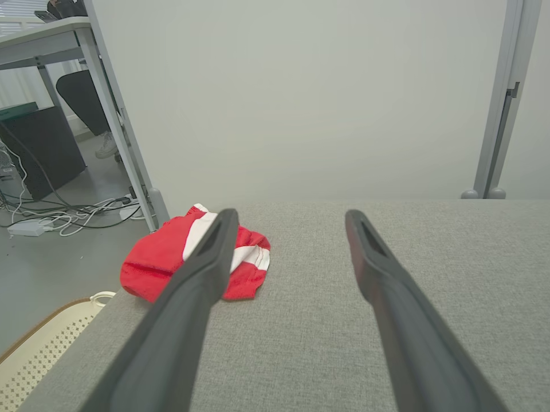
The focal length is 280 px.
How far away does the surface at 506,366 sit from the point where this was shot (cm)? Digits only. 19.6
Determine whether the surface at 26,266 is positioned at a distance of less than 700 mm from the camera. no
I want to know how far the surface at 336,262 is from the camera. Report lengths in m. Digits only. 0.331
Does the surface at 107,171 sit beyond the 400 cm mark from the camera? no
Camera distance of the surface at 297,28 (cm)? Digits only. 60.7
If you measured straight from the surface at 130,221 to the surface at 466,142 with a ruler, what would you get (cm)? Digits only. 129.6
